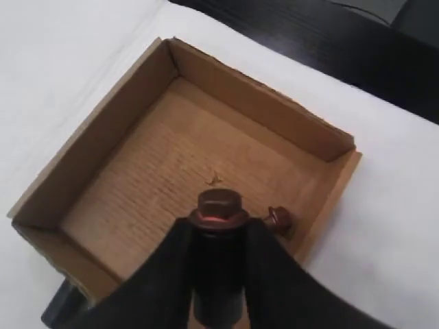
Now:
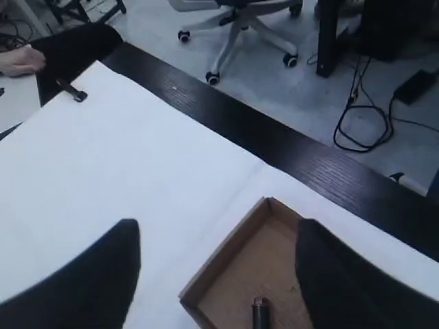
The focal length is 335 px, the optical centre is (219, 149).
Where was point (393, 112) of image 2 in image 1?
out of view
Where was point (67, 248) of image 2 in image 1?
out of view
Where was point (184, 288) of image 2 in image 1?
[18, 200]
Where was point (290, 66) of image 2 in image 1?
out of view
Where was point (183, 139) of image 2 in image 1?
out of view
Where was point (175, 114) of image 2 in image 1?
out of view
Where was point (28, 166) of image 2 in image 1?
out of view
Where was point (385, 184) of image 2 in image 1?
[348, 17]
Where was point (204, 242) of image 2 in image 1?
[68, 127]
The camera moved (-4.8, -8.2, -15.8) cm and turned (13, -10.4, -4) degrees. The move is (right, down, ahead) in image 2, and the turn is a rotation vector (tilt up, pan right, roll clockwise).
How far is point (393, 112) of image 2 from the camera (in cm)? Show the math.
Match in image 1: out of view, so can't triangulate
Depth by eye: about 135.5 cm
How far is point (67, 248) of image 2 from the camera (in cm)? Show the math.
Match in image 1: out of view, so can't triangulate
Depth by eye: about 46.7 cm
